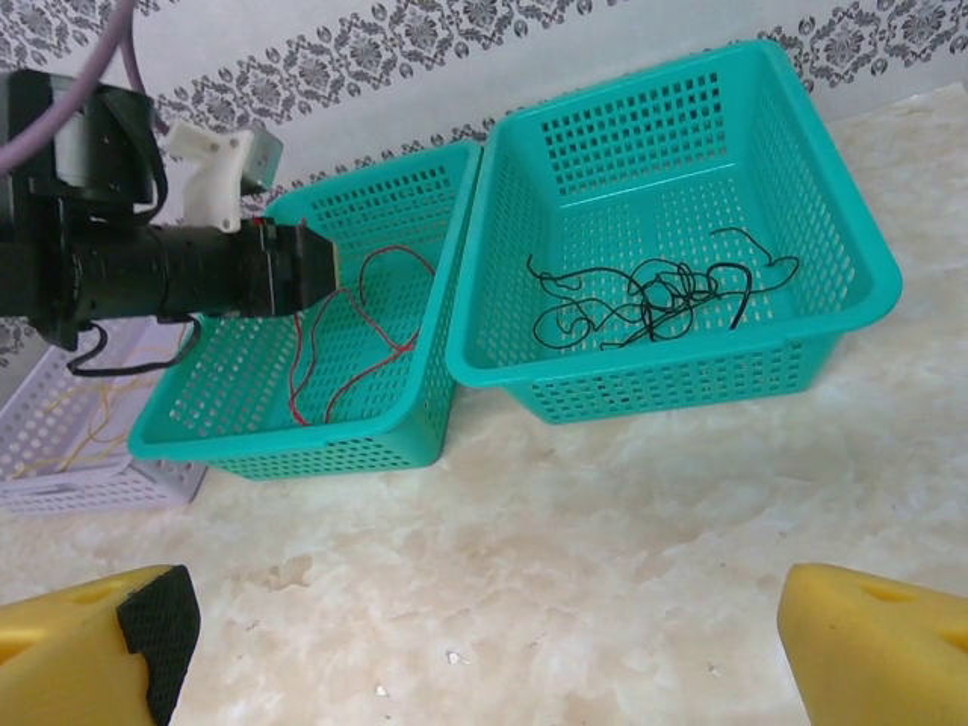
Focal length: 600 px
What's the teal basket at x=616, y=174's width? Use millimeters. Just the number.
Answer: 262
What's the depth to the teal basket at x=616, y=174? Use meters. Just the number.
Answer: 0.597
